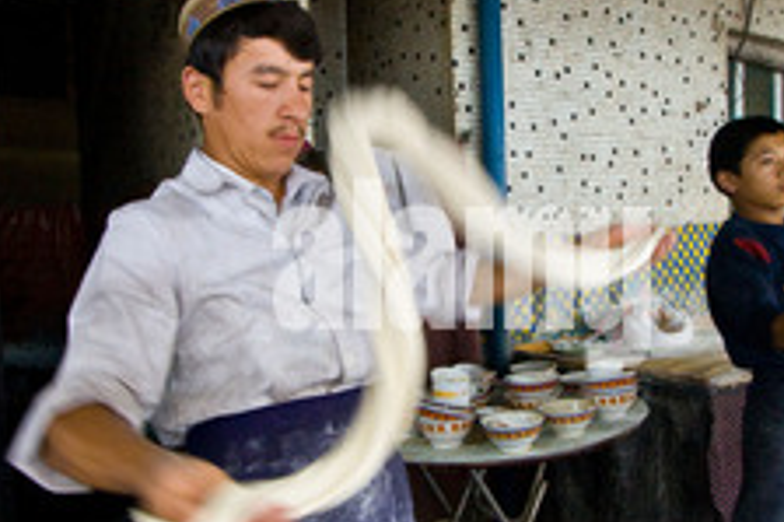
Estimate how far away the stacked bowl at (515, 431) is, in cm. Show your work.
Edges: (479, 423), (543, 423)
Real size ≈ 24.3 cm
Size in pixels = 543 - 479 = 64 px
Focal length ≈ 770 px
Depth = focal length * real size / size in pixels = 770 * 24.3 / 64 = 292.4 cm
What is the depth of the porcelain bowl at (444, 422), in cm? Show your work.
Edges: (416, 425), (472, 425)
Real size ≈ 22.2 cm
Size in pixels = 472 - 416 = 56 px
Depth = focal length * real size / size in pixels = 770 * 22.2 / 56 = 305.2 cm
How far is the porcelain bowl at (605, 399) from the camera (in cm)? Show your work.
Edges: (580, 391), (638, 391)
Real size ≈ 24.8 cm
Size in pixels = 638 - 580 = 58 px
Depth = focal length * real size / size in pixels = 770 * 24.8 / 58 = 329.2 cm
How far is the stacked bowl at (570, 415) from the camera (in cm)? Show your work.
Edges: (539, 409), (595, 409)
Real size ≈ 22.6 cm
Size in pixels = 595 - 539 = 56 px
Depth = focal length * real size / size in pixels = 770 * 22.6 / 56 = 310.8 cm
